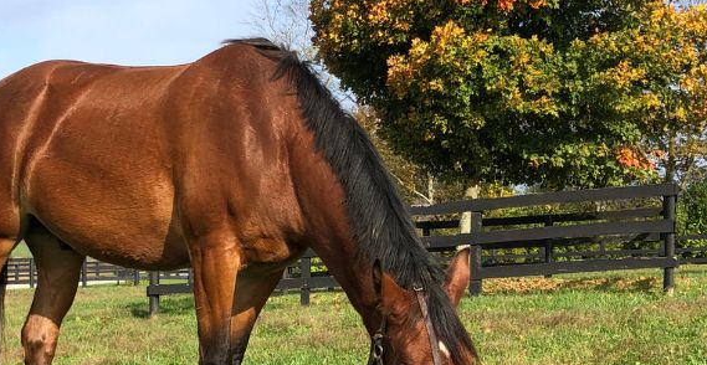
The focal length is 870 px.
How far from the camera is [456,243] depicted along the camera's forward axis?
12.8 m

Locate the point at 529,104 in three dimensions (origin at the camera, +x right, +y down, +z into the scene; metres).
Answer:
(2.86, -1.27, 14.18)

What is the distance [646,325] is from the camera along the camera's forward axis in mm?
8226

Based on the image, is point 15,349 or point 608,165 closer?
point 15,349

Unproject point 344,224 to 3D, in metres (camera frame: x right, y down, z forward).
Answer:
(-0.04, 0.18, 3.85)

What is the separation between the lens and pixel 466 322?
9141mm

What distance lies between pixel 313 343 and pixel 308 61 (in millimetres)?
4271

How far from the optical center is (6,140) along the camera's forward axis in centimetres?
485

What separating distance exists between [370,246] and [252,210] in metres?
0.61

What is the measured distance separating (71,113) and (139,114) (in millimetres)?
525

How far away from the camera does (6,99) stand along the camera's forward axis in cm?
501

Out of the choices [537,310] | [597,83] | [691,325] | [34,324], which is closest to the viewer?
[34,324]

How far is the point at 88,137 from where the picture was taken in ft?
14.9

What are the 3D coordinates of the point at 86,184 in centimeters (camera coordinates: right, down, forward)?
(-140, 1, 450)

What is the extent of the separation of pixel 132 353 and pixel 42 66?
394 centimetres

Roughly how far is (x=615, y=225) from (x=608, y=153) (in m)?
3.71

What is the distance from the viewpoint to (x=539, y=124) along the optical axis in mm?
15401

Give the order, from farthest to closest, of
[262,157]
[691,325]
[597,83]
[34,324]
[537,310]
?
[597,83], [537,310], [691,325], [34,324], [262,157]

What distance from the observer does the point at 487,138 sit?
615 inches

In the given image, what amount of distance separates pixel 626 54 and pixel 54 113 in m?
11.7

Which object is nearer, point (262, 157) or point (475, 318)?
point (262, 157)

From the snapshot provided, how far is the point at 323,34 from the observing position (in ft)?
54.2
